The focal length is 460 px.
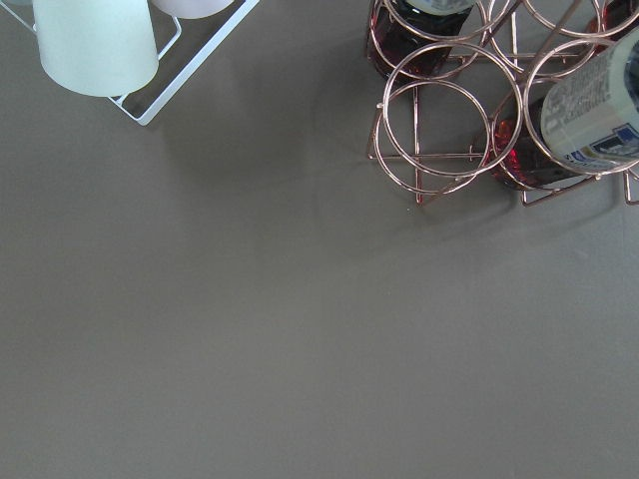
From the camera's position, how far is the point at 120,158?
0.407 metres

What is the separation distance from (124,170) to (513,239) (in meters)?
0.341

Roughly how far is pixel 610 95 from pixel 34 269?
437 millimetres

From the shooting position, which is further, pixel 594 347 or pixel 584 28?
pixel 584 28

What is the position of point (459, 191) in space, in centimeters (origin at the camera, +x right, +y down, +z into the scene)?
(12.0, -4.4, 39.9)

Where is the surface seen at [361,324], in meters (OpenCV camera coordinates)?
(0.035, 0.069, 0.390)

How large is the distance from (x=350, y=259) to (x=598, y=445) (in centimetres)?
25.2

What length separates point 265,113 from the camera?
1.338 feet

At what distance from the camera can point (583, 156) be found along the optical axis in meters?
0.273

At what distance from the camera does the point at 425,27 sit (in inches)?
12.87

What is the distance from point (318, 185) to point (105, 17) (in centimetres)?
20.3

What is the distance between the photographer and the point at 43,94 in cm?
41.3

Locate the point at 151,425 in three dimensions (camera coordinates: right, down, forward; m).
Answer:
(-0.140, 0.153, 0.386)

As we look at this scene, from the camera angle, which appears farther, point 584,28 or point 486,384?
point 584,28

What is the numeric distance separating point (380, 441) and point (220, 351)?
0.152 metres

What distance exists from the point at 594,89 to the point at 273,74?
0.852ft

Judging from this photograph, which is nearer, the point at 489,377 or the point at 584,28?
the point at 489,377

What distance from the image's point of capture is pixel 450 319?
389 millimetres

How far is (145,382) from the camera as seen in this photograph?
15.31 inches

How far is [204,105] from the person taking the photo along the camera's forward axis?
1.343ft

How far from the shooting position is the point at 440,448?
37.9 cm
